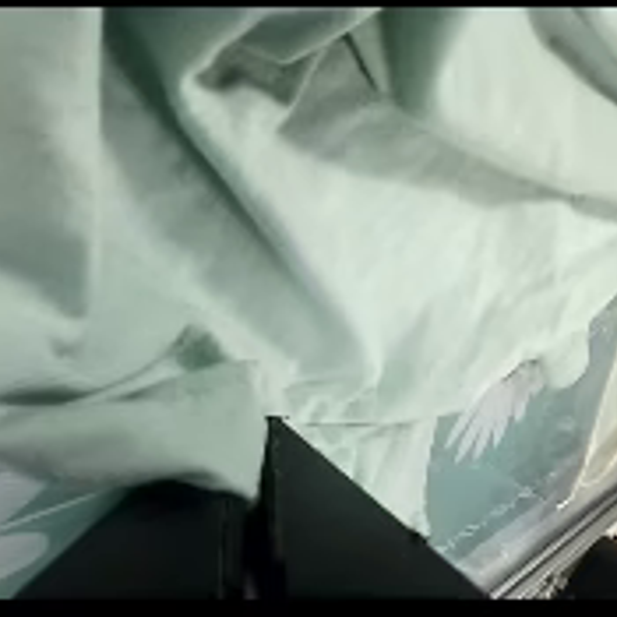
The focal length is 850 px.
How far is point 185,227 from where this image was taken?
0.19 metres

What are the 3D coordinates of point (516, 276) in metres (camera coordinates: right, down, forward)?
(0.084, -0.013, 0.349)

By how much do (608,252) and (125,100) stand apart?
1.016 ft

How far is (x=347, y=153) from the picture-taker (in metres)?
0.23

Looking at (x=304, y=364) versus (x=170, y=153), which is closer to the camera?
(x=170, y=153)

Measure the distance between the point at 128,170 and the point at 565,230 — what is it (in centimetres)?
24.4

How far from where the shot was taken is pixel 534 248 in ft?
1.16

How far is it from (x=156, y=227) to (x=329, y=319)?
0.253ft

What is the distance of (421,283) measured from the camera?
292 millimetres

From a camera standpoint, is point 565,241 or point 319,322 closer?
point 319,322

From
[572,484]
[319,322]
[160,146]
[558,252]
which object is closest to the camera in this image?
[160,146]

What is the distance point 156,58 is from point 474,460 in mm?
288

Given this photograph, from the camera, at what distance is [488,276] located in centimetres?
33.0

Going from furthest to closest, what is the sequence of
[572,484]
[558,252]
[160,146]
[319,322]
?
[572,484] → [558,252] → [319,322] → [160,146]

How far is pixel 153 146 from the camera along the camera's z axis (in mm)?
177

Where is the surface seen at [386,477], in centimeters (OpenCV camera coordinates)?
(3.0, 6.7, 33.4)

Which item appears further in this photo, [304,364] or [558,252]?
[558,252]

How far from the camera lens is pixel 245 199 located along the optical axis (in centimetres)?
20.1

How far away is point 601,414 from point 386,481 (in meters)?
0.26

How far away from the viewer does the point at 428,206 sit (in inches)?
10.79

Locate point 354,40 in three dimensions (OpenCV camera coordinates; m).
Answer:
(0.011, -0.065, 0.207)

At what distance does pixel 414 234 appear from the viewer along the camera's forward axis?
0.903 feet

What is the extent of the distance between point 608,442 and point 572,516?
5.8cm
